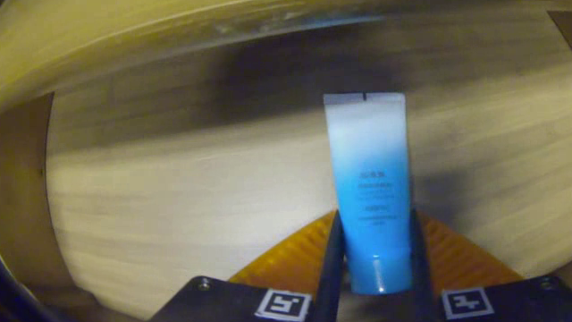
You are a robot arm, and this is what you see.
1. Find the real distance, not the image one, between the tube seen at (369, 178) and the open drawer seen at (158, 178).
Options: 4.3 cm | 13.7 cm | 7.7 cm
13.7 cm
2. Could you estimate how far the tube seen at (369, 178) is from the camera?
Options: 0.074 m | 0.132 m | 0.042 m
0.132 m
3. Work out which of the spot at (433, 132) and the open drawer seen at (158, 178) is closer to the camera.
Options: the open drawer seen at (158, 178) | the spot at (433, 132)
the spot at (433, 132)
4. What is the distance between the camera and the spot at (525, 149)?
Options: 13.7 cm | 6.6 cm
13.7 cm
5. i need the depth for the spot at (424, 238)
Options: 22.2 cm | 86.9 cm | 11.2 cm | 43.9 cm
11.2 cm
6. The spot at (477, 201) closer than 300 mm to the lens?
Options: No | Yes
Yes
